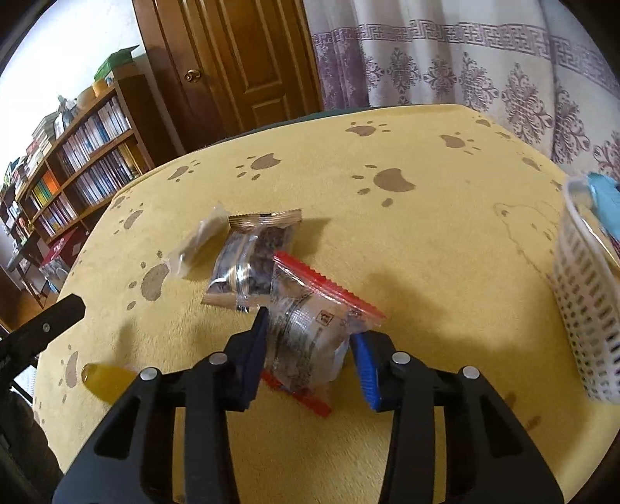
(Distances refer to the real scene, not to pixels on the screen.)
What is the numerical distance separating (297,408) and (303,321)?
0.054 meters

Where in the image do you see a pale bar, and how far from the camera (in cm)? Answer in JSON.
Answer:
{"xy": [198, 242], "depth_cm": 17.8}

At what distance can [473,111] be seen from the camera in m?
0.321

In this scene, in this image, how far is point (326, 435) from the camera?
0.096 metres

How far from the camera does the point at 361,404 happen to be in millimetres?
104

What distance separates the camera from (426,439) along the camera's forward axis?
4.1 cm

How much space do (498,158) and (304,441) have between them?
0.352 m

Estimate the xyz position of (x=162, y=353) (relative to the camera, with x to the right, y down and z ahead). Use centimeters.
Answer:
(-10.7, 7.4, 14.2)

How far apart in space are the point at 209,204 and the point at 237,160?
0.336ft

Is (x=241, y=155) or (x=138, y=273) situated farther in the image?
(x=241, y=155)

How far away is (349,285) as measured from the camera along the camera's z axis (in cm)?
15.2

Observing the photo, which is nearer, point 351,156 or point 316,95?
point 351,156

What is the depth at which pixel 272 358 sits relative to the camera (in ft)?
0.364

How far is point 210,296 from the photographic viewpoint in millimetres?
163

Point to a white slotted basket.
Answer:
(589, 310)

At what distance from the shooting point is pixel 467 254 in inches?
5.75

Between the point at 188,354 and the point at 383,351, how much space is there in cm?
12.9

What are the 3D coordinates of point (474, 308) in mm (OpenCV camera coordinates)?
(105, 34, 120)

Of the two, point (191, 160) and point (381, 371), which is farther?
point (191, 160)
